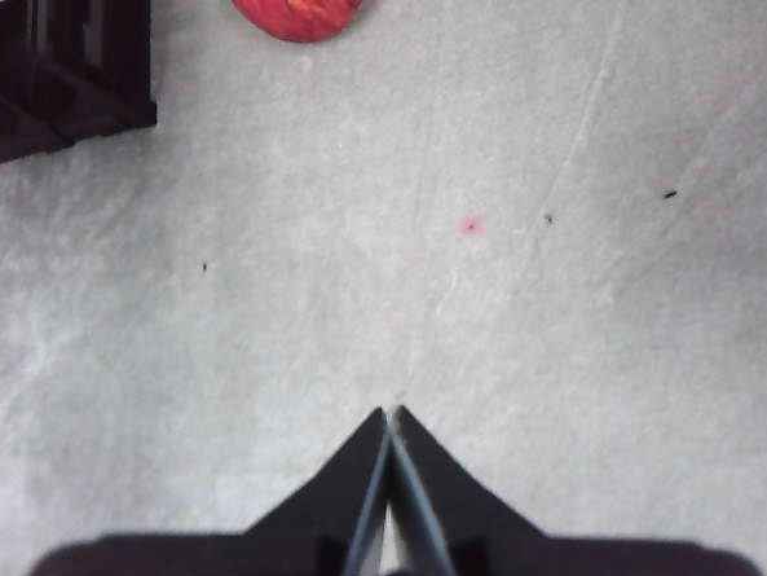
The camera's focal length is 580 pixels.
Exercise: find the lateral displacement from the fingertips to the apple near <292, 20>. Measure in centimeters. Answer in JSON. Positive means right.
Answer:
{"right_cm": -5}
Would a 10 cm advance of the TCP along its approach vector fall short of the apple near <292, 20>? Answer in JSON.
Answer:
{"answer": true}
